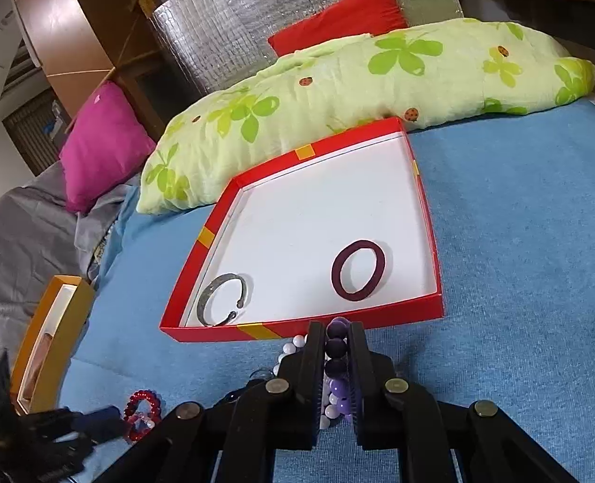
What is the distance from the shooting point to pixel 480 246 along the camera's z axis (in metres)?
0.192

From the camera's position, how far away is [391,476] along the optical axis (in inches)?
4.64

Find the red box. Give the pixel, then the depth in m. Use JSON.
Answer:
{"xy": [427, 303], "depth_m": 0.161}

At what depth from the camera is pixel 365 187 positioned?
30.2cm

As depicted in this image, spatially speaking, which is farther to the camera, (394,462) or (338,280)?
(338,280)

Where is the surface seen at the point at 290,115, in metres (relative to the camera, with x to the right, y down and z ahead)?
(-0.013, -0.169, 0.366)

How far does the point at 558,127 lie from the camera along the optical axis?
0.751ft

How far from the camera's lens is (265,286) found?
0.898ft

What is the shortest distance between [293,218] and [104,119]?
2.684 feet

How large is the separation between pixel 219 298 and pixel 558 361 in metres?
0.301

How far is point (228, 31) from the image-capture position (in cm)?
80.0

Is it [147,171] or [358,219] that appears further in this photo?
[147,171]

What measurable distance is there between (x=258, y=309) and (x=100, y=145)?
83.1 centimetres

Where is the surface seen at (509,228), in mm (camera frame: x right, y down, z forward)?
(169, -13, 189)

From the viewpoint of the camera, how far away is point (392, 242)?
0.233 m

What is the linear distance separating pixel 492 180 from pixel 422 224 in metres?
0.093

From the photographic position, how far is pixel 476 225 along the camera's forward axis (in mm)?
208

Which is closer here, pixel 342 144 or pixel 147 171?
pixel 342 144
